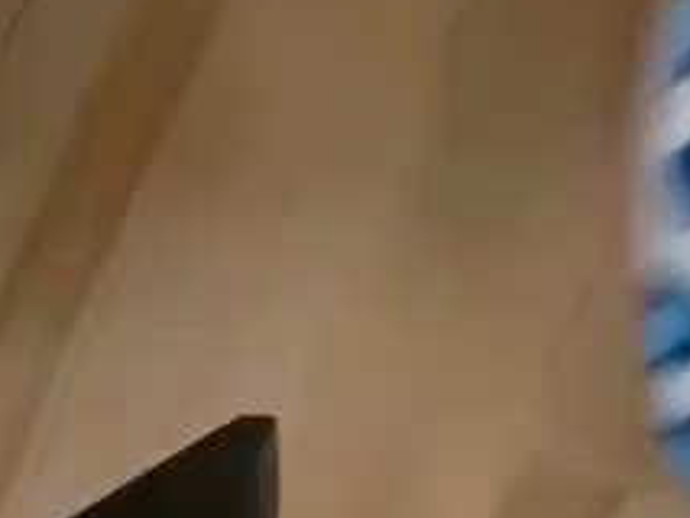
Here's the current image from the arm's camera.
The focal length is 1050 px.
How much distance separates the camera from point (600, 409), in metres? 0.182 metres.
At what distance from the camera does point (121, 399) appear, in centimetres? 13.3 centimetres.
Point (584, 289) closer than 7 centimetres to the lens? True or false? False.
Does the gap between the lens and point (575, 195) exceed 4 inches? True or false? True.
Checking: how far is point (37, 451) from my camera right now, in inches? 5.1 inches.
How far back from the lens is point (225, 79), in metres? 0.127 metres.
